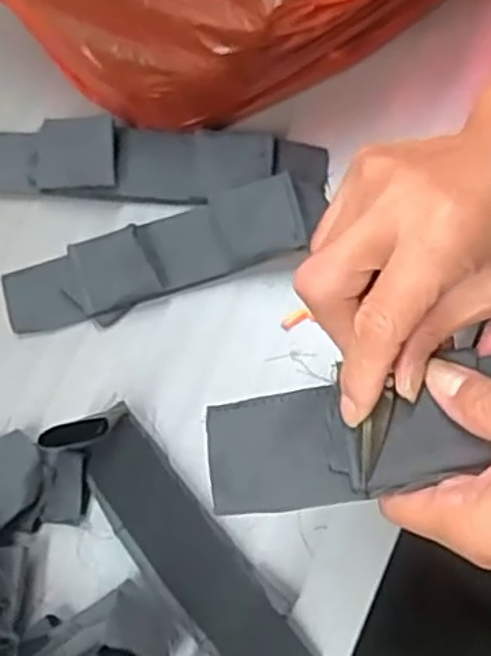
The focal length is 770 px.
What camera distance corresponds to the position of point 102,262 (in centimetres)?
49.9

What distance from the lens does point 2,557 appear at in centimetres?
46.8

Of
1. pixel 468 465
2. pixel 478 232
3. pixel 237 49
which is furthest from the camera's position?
pixel 237 49

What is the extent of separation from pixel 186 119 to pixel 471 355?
0.285 m

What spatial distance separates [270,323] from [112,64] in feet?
0.596

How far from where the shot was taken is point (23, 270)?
1.737ft

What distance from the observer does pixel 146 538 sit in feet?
1.551

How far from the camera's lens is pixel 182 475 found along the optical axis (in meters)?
0.487

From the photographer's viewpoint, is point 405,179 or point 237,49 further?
point 237,49

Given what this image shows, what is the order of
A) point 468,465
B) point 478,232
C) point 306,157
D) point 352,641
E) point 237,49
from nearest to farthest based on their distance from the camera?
point 478,232 < point 468,465 < point 237,49 < point 352,641 < point 306,157

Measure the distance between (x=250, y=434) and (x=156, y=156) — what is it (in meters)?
0.281

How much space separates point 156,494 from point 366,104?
0.954 feet

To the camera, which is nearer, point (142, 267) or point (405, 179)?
point (405, 179)

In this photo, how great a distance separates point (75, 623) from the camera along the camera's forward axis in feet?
1.451

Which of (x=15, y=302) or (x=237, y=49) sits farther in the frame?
(x=15, y=302)

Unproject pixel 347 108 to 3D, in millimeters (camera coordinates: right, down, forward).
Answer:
(71, -151, 520)

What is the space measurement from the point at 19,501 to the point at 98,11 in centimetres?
28.1

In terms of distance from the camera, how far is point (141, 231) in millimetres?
501

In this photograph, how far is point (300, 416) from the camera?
0.939ft

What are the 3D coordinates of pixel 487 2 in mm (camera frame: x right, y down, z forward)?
(167, -225, 505)

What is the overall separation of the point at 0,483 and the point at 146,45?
0.868 feet

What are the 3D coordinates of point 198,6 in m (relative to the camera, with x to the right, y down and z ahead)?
(-0.023, -0.169, 0.408)

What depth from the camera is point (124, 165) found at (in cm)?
51.6
